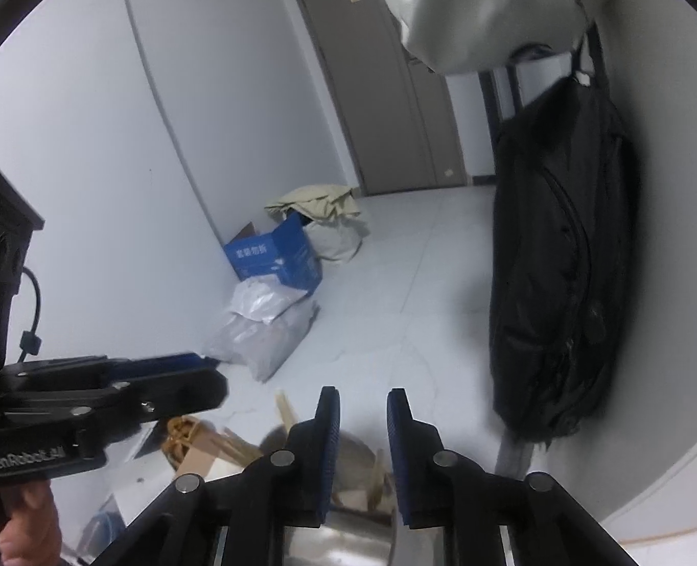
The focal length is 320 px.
delta depth point 322,228 vs point 305,381, in mm?
Answer: 439
Distance of point 600,146 relative to point 322,228, in mm?
Answer: 1272
Point 398,49 or point 402,180, farther from camera?
Answer: point 402,180
Can you measure point 200,255 to point 398,49, in mm?
Answer: 1683
What's the depth to point 200,255, in mm?
Answer: 1133
What depth does the camera see point 241,457 at, in mm?
Answer: 354
